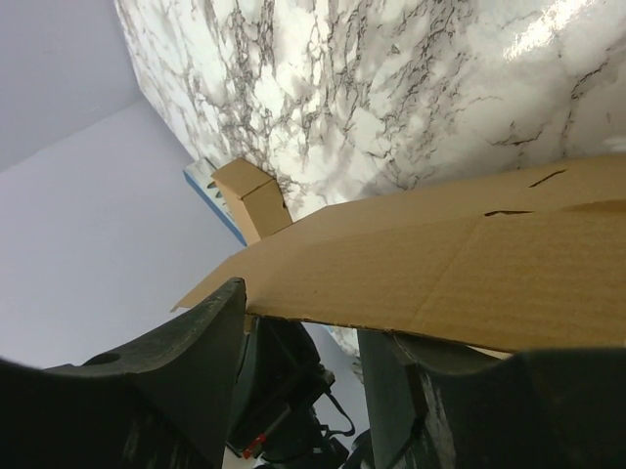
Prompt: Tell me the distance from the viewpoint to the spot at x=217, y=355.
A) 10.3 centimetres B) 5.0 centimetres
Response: A) 10.3 centimetres

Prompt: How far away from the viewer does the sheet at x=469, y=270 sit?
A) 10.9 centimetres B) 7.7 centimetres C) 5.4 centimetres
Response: A) 10.9 centimetres

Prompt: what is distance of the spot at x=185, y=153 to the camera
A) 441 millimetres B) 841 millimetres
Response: B) 841 millimetres

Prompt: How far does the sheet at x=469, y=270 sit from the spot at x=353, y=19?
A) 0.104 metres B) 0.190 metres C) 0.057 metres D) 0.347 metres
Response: B) 0.190 metres

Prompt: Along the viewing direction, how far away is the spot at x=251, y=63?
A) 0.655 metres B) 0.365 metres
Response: B) 0.365 metres

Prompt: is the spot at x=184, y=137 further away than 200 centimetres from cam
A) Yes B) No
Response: B) No

